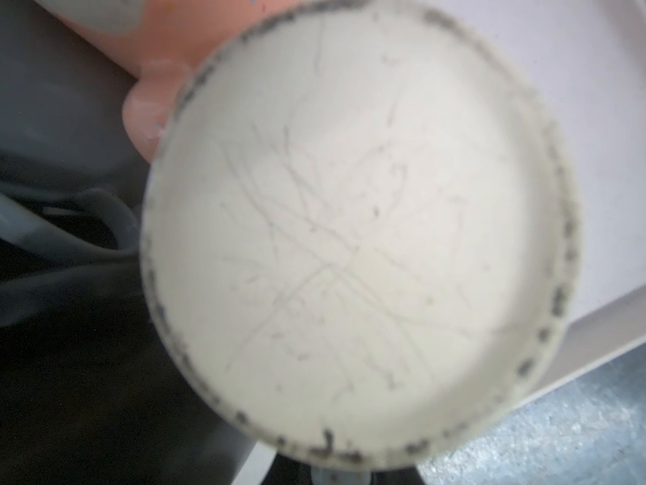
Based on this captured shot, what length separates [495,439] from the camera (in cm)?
12.1

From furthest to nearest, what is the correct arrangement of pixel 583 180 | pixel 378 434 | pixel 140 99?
pixel 583 180 > pixel 140 99 > pixel 378 434

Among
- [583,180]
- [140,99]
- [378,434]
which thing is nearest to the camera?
[378,434]

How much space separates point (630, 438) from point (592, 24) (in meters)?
0.176

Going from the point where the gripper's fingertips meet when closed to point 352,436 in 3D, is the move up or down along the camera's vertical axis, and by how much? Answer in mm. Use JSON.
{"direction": "up", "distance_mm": 16}

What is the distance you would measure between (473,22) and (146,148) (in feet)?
0.494

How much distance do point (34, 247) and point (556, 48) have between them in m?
0.226

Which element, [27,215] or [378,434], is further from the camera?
[27,215]

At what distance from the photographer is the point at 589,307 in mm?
113

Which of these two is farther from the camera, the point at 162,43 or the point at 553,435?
the point at 553,435

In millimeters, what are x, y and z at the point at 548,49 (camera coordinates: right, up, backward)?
(104, 83, -118)

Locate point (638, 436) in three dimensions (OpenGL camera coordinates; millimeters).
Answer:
(143, -82, -110)

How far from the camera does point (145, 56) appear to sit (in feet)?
0.316

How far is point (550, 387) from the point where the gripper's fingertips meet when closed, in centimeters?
9.0

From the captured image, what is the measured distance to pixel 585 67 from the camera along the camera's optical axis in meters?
0.115

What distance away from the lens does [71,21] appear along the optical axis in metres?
0.089

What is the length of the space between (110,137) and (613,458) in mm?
261

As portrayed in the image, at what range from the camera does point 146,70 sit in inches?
3.79

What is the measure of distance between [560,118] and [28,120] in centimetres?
20.9

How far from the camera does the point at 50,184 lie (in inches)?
4.54

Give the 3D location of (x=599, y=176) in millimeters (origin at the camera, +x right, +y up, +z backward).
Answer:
(125, 28, -113)

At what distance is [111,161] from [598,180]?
219 mm

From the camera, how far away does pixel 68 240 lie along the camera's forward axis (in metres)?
0.106

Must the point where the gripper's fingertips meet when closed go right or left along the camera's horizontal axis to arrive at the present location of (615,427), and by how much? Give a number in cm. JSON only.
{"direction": "right", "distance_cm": 12.7}

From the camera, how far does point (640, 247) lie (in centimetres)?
10.9

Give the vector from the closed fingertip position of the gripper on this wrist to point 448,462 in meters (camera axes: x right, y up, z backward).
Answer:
(0.054, -0.047, -0.031)
